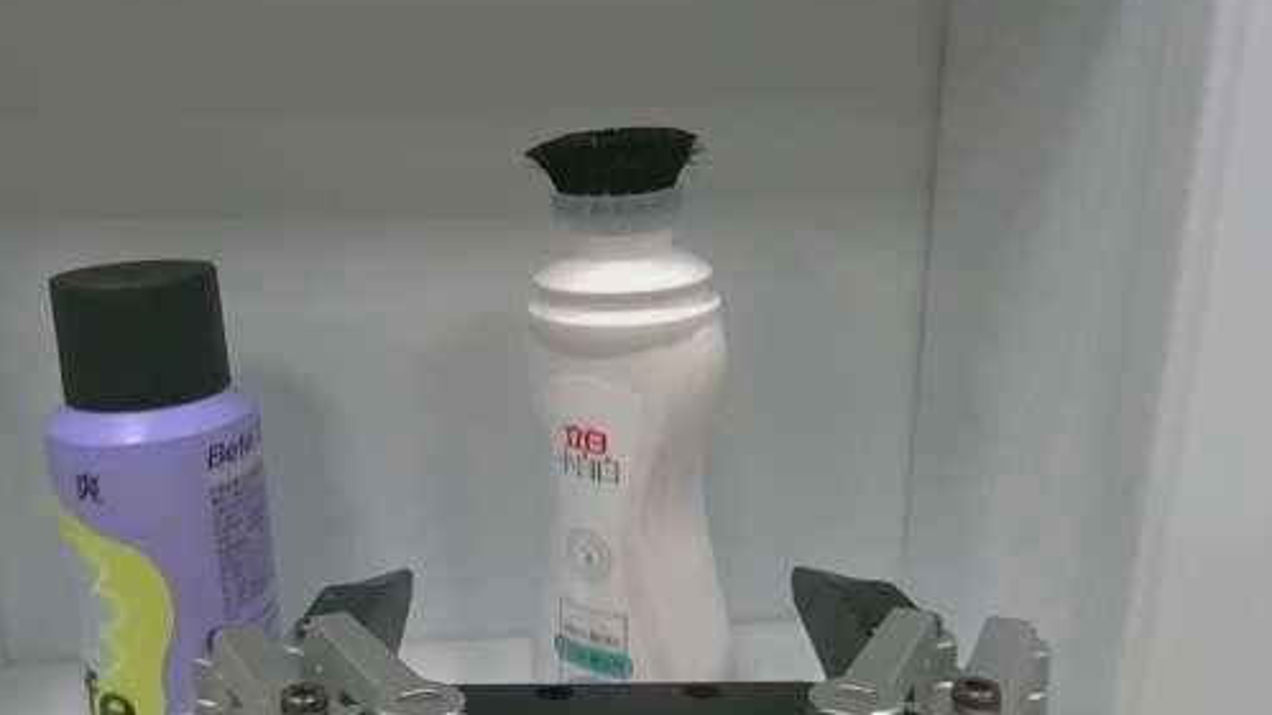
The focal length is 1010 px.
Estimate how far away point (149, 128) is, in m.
0.254
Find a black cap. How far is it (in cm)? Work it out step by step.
Location: (136, 325)
Edges: (59, 346), (221, 324)
Size in pixels = √((221 - 59)² + (346 - 324)²) = 163 px
Physical size ≈ 3.2 cm
Depth = focal length · physical size / size in pixels = 1010 · 3.2 / 163 = 19.8 cm
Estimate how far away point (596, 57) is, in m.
0.260
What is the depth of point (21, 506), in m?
0.275
